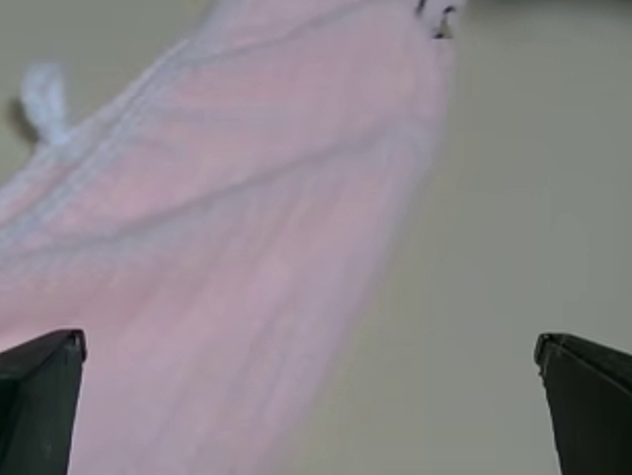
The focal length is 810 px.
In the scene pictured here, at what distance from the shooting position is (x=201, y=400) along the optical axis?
0.23m

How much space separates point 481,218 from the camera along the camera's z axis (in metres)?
0.33

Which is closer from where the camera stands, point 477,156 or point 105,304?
point 105,304

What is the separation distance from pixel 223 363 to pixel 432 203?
0.414 feet

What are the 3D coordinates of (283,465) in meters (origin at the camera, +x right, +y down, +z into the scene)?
(-0.010, 0.065, 0.228)

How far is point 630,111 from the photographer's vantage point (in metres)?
0.43

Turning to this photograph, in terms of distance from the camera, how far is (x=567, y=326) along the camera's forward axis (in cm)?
30.6

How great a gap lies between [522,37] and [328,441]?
11.26 inches

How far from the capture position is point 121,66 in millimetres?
332

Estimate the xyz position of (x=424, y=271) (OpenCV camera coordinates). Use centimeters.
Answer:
(3.9, 1.3, 30.0)

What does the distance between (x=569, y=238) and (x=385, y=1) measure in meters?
0.15

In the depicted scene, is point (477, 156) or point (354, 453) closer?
point (354, 453)

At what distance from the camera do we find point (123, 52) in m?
0.34

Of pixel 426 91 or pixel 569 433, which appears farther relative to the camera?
pixel 426 91

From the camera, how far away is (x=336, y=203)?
301 millimetres

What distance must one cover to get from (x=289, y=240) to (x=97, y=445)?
10.1 centimetres

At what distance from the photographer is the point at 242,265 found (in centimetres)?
26.4

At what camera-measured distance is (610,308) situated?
1.049 feet

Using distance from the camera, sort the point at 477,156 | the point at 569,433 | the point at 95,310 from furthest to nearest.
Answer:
the point at 477,156 > the point at 95,310 > the point at 569,433

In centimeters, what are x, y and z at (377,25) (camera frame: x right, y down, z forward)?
(2.9, -10.2, 40.0)

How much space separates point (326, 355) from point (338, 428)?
0.02 m

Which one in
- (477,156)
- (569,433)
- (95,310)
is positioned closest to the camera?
(569,433)

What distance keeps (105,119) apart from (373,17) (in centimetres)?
15.7
